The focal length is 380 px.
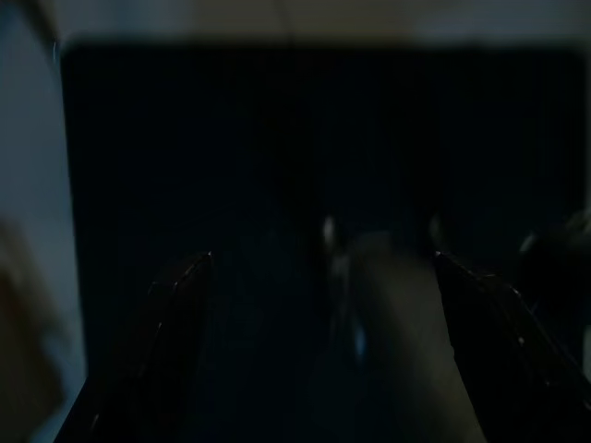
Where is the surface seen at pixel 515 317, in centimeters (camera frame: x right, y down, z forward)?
(4.3, 1.9, 7.3)

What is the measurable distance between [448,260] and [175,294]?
0.07 meters

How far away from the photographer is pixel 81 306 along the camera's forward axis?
640 millimetres

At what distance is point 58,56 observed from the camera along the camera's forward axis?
1.968 feet

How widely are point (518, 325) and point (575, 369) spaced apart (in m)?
0.01

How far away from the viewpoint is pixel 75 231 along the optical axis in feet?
2.05

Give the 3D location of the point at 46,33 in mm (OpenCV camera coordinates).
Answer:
(-398, -301, 594)

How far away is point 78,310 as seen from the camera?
2.102ft

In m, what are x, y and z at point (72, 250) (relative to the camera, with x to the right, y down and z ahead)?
(-0.377, 0.048, 0.629)

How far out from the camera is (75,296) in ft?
2.09

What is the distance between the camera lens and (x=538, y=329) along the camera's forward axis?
0.07 m

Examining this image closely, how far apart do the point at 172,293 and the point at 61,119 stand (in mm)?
662

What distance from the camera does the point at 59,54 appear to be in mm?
599

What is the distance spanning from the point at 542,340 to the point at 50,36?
29.79 inches

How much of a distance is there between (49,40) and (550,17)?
948 millimetres

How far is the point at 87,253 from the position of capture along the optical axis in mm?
629

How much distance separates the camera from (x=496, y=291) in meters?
0.08
